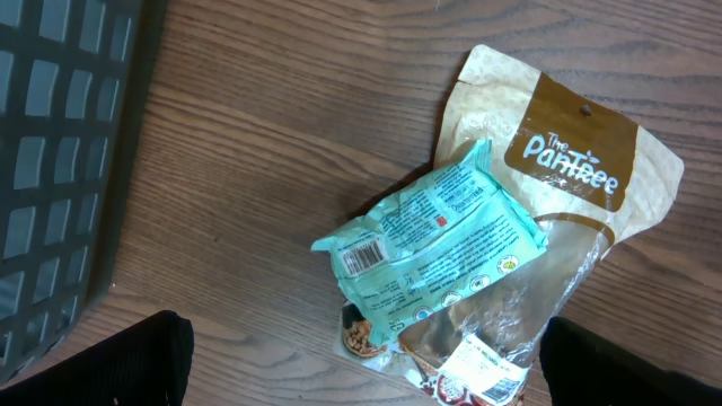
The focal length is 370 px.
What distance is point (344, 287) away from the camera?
230 mm

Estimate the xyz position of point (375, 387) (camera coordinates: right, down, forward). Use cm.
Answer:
(1.0, 14.1, 28.0)

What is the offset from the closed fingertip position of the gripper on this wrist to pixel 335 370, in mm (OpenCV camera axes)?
(-20, 95, 187)

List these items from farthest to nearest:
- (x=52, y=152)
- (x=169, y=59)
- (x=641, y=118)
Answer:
1. (x=169, y=59)
2. (x=641, y=118)
3. (x=52, y=152)

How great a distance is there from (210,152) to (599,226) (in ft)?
0.845

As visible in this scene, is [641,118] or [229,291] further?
[229,291]

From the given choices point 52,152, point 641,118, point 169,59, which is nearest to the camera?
point 52,152

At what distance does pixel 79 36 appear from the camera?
0.594ft

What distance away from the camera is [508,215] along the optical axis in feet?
0.662

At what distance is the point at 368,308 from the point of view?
22.7 cm

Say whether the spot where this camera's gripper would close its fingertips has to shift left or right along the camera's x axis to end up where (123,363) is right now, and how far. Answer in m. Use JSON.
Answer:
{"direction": "left", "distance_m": 0.047}

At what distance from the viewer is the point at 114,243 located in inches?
11.13

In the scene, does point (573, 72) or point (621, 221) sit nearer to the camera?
point (621, 221)

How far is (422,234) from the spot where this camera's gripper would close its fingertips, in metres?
0.131

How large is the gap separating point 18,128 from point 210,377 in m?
0.221

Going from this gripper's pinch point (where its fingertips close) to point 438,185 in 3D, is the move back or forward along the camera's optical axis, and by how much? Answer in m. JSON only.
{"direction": "forward", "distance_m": 0.117}

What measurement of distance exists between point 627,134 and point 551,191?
60 mm

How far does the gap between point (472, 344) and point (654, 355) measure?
142mm

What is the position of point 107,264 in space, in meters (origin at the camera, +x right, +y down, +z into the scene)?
(-0.199, 0.047, 0.283)

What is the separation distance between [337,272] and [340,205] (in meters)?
0.054

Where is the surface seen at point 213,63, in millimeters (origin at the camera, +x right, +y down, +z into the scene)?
(-105, -100, 258)

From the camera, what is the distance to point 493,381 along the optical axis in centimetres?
22.2

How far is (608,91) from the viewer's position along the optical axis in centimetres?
23.3

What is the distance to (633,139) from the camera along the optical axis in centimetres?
21.7

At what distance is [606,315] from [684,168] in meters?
0.109

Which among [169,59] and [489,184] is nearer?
[489,184]

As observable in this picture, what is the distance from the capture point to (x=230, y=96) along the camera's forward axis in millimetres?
260
